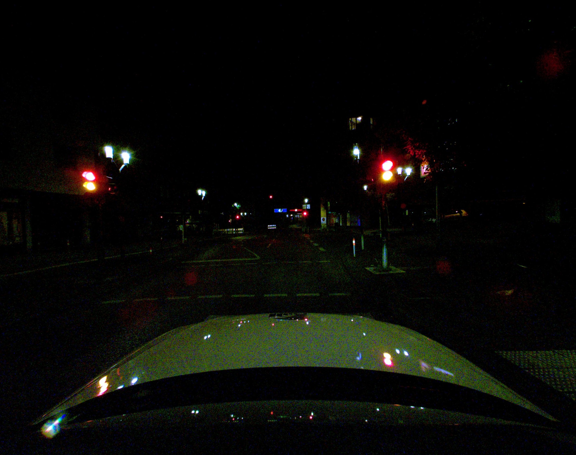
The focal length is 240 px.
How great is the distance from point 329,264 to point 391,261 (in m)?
2.09

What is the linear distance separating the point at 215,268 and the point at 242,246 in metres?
8.34

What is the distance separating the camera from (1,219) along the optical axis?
12.3 m

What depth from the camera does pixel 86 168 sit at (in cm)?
1575

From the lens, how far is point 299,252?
12192 mm

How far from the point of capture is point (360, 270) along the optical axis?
7220 mm

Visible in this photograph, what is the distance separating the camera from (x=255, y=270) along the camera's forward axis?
25.9ft

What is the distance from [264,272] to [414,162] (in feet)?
17.1

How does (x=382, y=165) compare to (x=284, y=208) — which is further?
(x=284, y=208)

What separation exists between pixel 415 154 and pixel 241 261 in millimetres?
7256

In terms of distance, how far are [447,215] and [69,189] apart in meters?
33.2

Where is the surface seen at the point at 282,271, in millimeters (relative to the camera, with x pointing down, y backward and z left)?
(1363, -7353, 176)

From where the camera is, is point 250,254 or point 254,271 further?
point 250,254

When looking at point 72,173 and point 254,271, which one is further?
point 72,173

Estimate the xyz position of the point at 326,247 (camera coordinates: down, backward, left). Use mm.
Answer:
(1170, -13734, -2229)

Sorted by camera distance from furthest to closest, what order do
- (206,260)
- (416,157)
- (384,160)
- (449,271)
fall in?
(206,260) > (384,160) > (449,271) > (416,157)

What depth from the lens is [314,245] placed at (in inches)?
598

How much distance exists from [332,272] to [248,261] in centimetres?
385

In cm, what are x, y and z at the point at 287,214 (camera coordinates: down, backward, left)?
(-330, -6166, 16)

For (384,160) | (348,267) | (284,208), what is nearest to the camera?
(384,160)

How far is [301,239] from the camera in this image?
21192 mm

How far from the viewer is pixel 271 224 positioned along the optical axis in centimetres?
6033

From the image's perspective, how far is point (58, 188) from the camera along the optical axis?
14029mm
